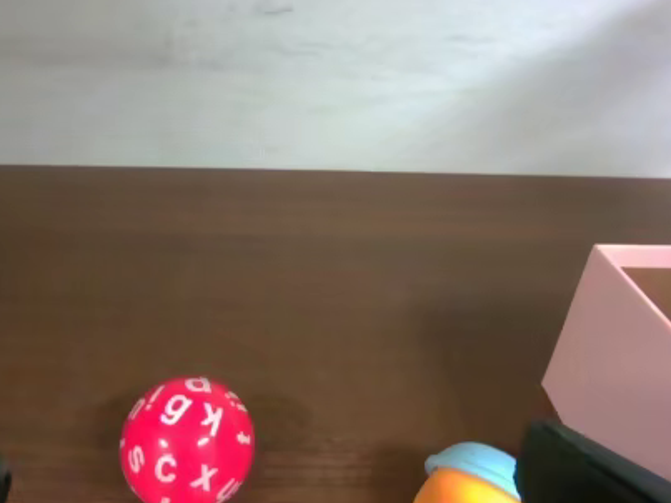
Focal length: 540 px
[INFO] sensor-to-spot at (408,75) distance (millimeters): 571
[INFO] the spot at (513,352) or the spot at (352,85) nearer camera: spot at (513,352)
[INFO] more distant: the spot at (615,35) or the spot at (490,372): spot at (615,35)
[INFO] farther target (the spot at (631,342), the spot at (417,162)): spot at (417,162)
